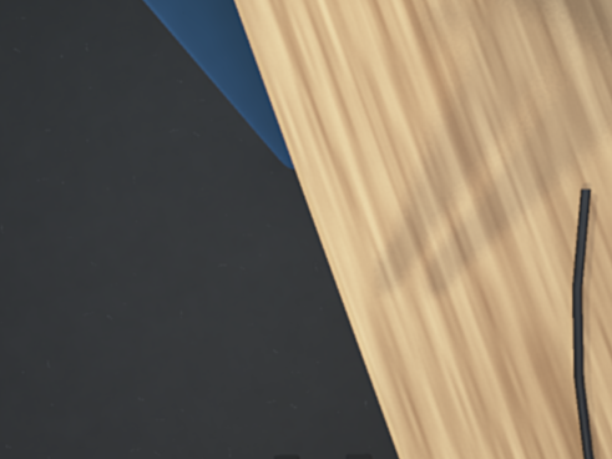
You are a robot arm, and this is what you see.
> Distance from the point at (279, 39) to the point at (261, 454) in metres? Just the number.
0.961
> What depth would a depth sensor at the camera report for the point at (581, 386) in metres? Just the number.
0.180
> How big is the depth gap between the point at (261, 454) and the point at (279, 39) in metres? Just the number.
0.837
> What distance separates the point at (486, 205) from the camera in metres? Just the number.
0.187
> How far into the scene is the point at (127, 72), counting from the camera in metres? Just the number.
1.070
